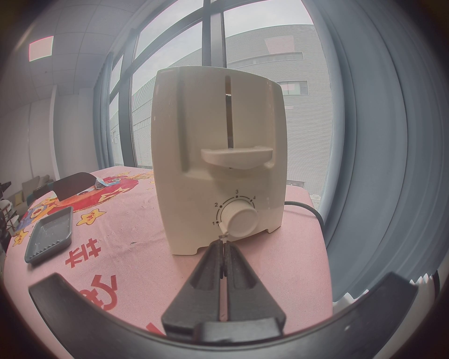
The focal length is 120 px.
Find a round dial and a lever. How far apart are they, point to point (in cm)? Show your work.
Round dial: pixel (239, 220), depth ≈ 9.0 cm
Lever: pixel (236, 157), depth ≈ 7.1 cm
Difference in the image plane ≈ 4.5 cm
Depth difference = 9.0 - 7.1 = 1.9 cm
Straight-line distance = sqrt(difference in the image plane^2 + depth difference^2) = sqrt(4.5^2 + 1.9^2) = 4.9 cm
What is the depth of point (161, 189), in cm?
8.3
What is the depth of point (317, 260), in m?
0.081
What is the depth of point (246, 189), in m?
0.098
